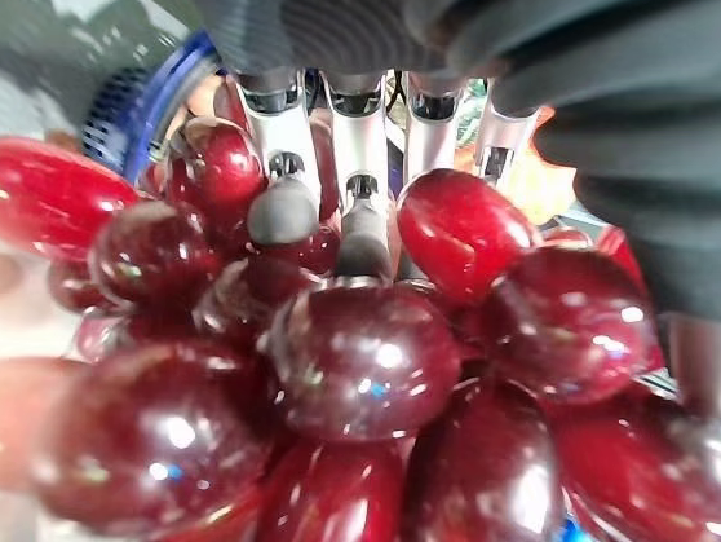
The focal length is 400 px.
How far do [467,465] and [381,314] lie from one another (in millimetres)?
32

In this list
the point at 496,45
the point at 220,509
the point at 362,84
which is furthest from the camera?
the point at 362,84

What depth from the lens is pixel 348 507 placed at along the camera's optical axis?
0.068 metres

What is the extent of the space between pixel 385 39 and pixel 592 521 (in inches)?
4.08

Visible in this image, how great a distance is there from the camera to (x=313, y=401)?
7.0cm

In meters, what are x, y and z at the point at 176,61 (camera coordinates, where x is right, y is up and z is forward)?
(-0.181, 0.206, 0.430)

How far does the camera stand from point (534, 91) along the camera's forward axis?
0.191 ft

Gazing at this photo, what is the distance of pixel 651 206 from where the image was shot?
5.6 centimetres

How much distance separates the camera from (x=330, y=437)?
0.235 feet

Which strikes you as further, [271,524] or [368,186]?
[368,186]

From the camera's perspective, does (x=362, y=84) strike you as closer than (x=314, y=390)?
No

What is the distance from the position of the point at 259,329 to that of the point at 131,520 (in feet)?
0.126

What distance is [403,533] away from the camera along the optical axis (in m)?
0.073

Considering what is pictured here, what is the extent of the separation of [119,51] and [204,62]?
0.363 m

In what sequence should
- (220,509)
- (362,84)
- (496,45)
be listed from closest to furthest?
1. (496,45)
2. (220,509)
3. (362,84)

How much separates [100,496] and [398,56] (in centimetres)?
9.1

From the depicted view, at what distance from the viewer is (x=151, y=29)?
0.714 metres

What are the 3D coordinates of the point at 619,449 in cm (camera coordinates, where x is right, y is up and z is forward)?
(5.1, -3.5, 7.4)

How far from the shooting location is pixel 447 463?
7.4 cm

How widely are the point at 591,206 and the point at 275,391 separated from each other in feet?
0.212

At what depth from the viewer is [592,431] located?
0.077 meters

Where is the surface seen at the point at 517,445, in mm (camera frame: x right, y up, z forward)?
(29, -33, 72)

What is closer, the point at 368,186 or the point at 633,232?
the point at 633,232
